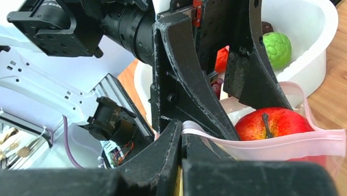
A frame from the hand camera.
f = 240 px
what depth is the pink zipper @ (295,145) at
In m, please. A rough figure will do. approx. 0.14m
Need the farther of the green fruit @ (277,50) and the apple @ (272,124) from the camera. the green fruit
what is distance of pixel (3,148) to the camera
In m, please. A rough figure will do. approx. 0.95m
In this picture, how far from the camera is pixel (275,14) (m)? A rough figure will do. approx. 0.49m
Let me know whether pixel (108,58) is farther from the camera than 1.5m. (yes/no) no
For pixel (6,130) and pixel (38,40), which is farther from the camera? pixel (6,130)
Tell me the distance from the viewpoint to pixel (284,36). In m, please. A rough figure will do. approx. 0.46m
